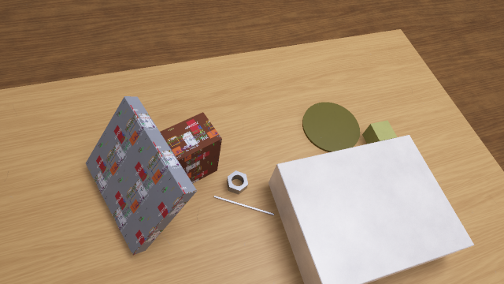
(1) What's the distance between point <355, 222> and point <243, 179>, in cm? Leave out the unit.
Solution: 15.1
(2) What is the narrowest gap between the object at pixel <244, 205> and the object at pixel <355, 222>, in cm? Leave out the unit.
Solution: 0.7
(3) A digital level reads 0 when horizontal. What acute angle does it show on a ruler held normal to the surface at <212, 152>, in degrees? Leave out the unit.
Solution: 0
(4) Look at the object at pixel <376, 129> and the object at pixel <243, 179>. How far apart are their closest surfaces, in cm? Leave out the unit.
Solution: 20.3
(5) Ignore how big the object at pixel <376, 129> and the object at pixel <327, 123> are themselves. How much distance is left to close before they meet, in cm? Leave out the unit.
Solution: 0.5
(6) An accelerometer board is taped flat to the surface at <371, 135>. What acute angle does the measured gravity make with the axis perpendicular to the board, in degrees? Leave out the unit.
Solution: 89
